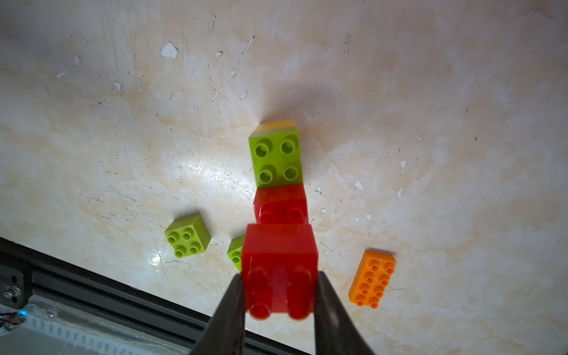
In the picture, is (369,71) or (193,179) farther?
(193,179)

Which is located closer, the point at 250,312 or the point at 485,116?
the point at 250,312

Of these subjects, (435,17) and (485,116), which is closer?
(435,17)

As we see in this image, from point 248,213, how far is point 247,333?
0.176 m

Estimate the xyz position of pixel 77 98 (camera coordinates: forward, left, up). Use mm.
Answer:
(177, 178, 60)

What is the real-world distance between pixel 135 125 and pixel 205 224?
111mm

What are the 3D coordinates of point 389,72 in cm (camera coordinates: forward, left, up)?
(16.1, -9.1, 7.4)

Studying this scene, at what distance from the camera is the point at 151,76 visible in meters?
0.169

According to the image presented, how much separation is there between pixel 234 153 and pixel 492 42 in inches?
8.77

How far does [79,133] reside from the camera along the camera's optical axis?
0.187 meters

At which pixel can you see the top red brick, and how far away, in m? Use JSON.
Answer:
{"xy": [278, 245], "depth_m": 0.083}

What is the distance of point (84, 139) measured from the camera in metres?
0.189

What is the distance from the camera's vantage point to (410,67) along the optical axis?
0.524 ft

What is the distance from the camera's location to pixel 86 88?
0.174 m

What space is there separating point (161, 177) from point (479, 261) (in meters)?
0.349

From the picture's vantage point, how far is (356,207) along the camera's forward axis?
202 mm

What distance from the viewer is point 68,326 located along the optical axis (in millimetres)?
269

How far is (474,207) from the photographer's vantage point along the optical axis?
7.76 inches
